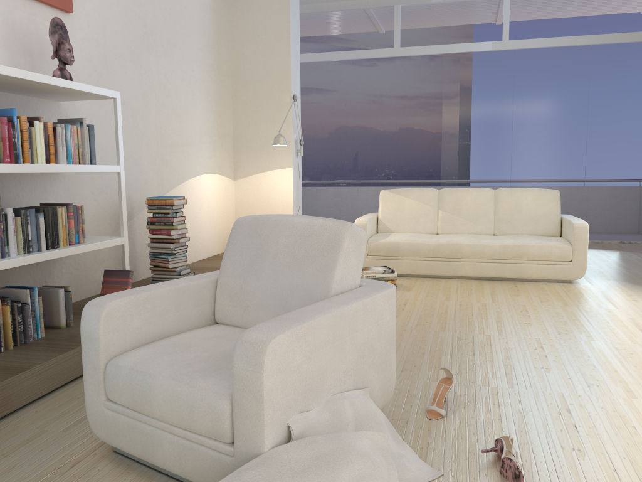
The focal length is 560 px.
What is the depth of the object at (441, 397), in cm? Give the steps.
Endpoints: (446, 368), (434, 420)
Real span ≈ 23.3 cm
Apparent span = √((446 - 434)² + (420 - 368)²) = 53 px
Depth = focal length × real span / apparent span = 560 × 23.3 / 53 = 246.2 cm
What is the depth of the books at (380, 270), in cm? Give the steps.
Endpoints: (362, 271), (394, 270)
Real span ≈ 29.6 cm
Apparent span = √((394 - 362)² + (271 - 270)²) = 32 px
Depth = focal length × real span / apparent span = 560 × 29.6 / 32 = 518.0 cm
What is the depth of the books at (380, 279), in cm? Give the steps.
Endpoints: (367, 279), (396, 279)
Real span ≈ 26.6 cm
Apparent span = 396 - 367 = 29 px
Depth = focal length × real span / apparent span = 560 × 26.6 / 29 = 513.7 cm
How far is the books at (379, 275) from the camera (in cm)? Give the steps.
Endpoints: (361, 277), (397, 275)
Real span ≈ 33.3 cm
Apparent span = √((397 - 361)² + (277 - 275)²) = 36 px
Depth = focal length × real span / apparent span = 560 × 33.3 / 36 = 518.0 cm
